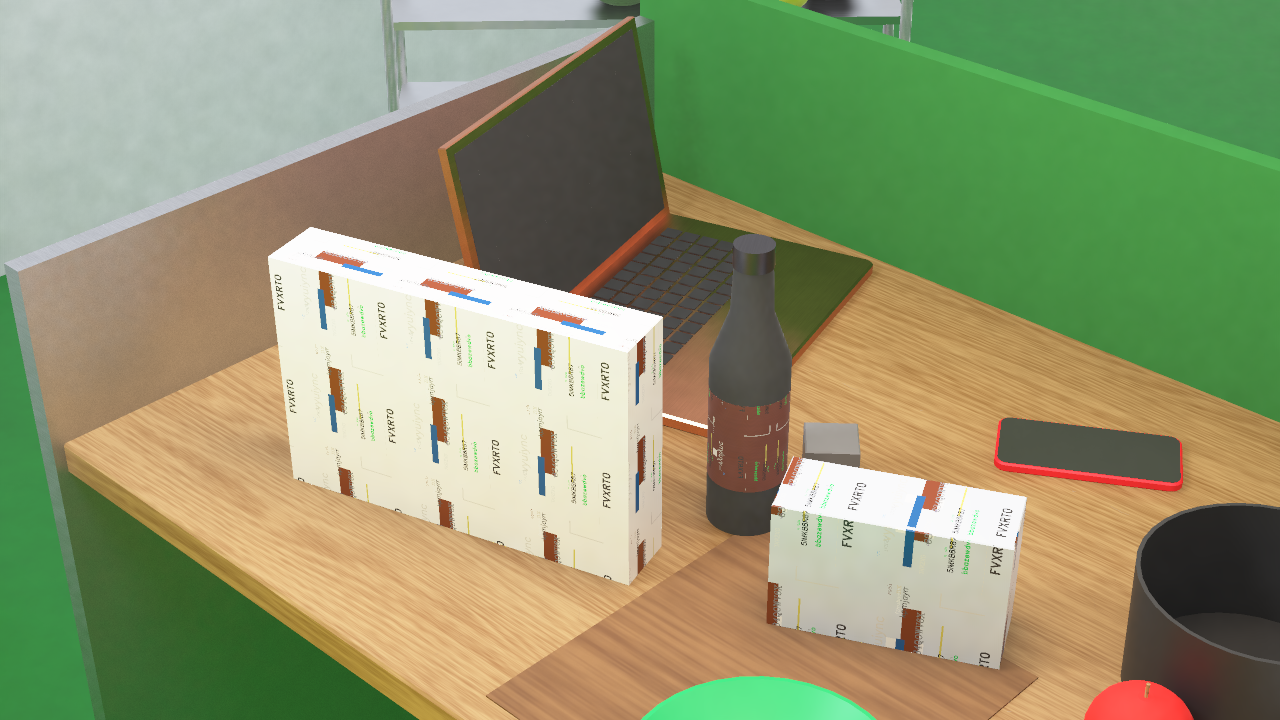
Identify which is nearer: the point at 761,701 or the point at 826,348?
the point at 761,701

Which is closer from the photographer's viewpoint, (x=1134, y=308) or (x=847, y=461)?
(x=847, y=461)

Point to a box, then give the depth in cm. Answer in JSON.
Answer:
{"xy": [894, 561], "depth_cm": 126.7}

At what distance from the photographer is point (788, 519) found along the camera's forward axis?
1276mm

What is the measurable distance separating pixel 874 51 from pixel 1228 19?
343.3 cm

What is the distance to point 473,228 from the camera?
1.556 m

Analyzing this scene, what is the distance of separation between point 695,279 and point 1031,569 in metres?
0.477

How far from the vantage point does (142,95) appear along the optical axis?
3.761m

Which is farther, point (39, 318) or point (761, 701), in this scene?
point (39, 318)

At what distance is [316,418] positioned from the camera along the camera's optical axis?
4.714 feet

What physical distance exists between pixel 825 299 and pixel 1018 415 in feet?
0.741

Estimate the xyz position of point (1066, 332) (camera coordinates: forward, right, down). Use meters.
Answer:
(1.667, 0.376, -0.024)

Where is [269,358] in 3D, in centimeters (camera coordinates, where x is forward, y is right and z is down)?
(163.7, -32.0, -0.1)

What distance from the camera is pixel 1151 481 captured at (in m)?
1.465

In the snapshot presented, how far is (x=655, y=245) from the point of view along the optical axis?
1.787 meters

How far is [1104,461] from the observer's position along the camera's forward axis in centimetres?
148.7

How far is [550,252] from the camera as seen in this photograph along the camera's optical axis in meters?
1.662

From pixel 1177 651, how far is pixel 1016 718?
0.392ft

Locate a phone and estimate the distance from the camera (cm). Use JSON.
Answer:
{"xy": [1089, 454], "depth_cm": 149.6}
